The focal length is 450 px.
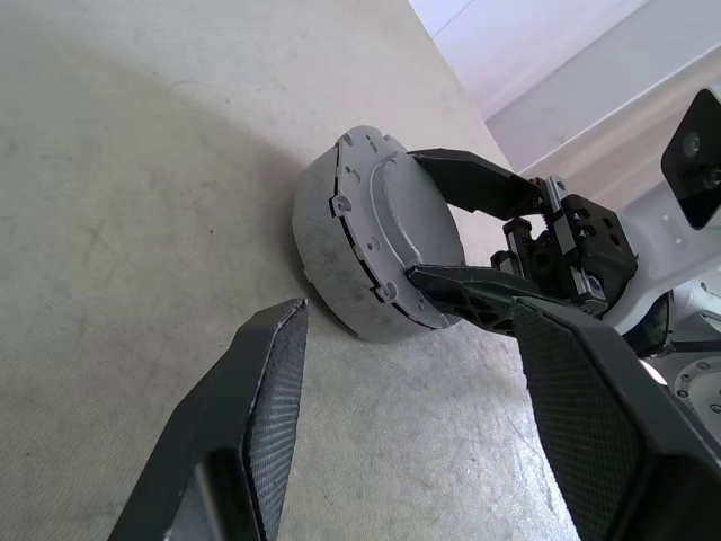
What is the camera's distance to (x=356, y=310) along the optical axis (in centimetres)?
16.4

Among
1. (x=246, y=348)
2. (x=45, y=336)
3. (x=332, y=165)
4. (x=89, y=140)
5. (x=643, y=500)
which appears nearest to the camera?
(x=643, y=500)

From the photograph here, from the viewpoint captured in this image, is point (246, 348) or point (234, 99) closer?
point (246, 348)

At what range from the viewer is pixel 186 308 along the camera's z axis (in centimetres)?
13.2

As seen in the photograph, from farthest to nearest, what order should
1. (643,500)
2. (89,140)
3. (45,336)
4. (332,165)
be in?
(332,165) → (89,140) → (45,336) → (643,500)

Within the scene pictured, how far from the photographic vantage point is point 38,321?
102 mm

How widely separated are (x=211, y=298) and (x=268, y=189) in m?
0.07

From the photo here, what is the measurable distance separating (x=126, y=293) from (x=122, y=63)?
10.0 centimetres

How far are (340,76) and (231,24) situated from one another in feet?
0.30

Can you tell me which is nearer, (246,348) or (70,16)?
(246,348)

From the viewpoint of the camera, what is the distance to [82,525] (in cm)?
8.7

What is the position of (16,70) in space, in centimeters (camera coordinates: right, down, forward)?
(-10.4, -6.2, 13.3)

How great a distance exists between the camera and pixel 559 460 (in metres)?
0.08

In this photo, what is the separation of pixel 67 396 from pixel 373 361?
4.15 inches

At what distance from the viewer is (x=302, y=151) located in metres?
0.22

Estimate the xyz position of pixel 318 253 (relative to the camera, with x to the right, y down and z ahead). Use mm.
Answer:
(-15, -7, 161)

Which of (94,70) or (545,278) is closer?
(94,70)

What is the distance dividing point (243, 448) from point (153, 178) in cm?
11.7

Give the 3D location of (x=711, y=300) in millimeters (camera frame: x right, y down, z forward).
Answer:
(173, 13, 214)

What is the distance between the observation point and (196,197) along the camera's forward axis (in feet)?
0.52

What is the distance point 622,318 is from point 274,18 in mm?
265

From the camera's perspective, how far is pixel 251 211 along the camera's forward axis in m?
0.17

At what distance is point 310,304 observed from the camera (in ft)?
0.56
